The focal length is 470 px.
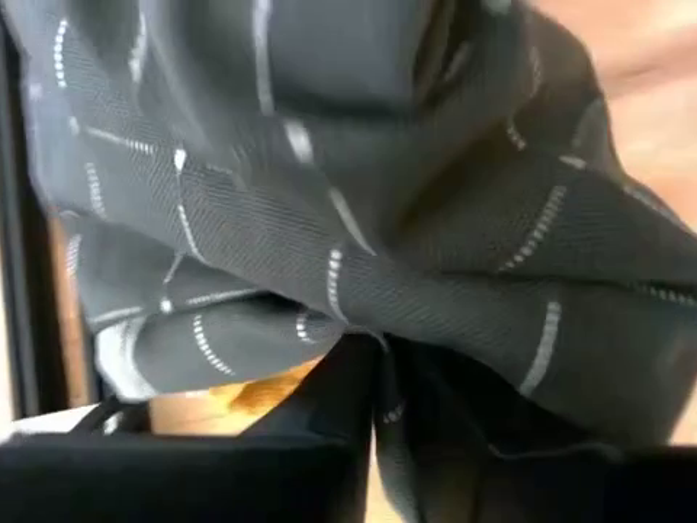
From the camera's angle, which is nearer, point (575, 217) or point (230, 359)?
point (575, 217)

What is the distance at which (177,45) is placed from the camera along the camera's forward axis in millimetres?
67

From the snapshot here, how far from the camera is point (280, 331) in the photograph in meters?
0.091

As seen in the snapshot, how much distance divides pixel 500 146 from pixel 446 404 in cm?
4.0

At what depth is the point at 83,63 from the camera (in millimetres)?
76

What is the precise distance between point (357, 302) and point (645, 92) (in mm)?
173

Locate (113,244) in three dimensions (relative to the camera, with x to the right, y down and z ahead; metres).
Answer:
(-0.050, -0.004, 0.098)

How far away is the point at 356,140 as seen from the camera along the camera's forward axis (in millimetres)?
67

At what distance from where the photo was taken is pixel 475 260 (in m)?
0.071

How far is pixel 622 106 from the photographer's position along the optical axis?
0.611ft

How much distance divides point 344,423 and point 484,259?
31 mm

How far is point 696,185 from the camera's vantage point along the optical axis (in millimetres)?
176

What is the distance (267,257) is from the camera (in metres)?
0.076

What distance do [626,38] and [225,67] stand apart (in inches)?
7.30

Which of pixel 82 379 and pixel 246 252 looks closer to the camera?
pixel 246 252

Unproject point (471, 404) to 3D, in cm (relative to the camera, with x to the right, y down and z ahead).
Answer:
(1.8, 2.1, 6.8)

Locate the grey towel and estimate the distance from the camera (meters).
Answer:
[442, 308], 0.071 meters

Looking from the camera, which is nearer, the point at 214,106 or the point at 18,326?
the point at 214,106
